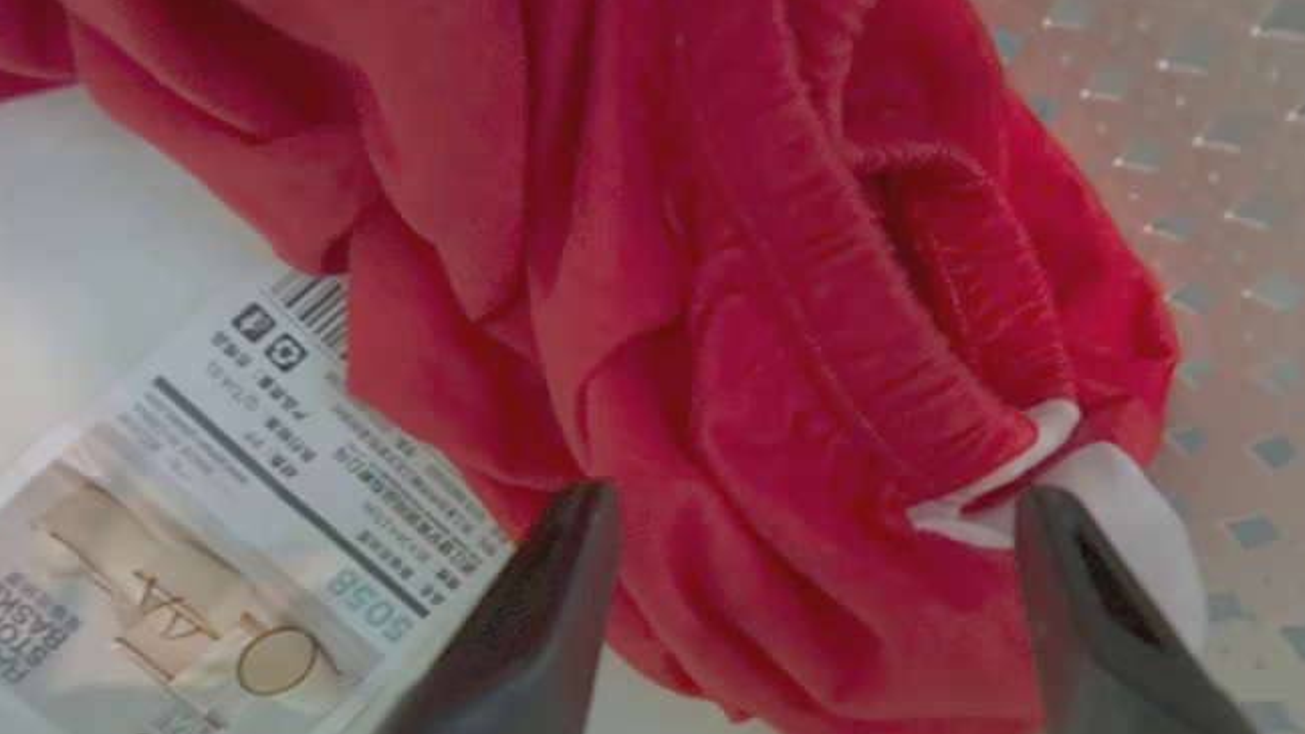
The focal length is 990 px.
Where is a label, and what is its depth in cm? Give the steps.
Pixel: (192, 585)
Edge pixels: (83, 414), (356, 711)
Apparent size = √((356 − 83)² + (711 − 414)²) = 403 px
True size ≈ 6.4 cm
Distance = focal length × true size / apparent size = 990 × 6.4 / 403 = 15.7 cm
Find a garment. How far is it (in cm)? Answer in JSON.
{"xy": [533, 21], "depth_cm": 11.3}
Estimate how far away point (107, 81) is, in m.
0.117
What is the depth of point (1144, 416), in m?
0.157
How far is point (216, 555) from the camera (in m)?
0.158
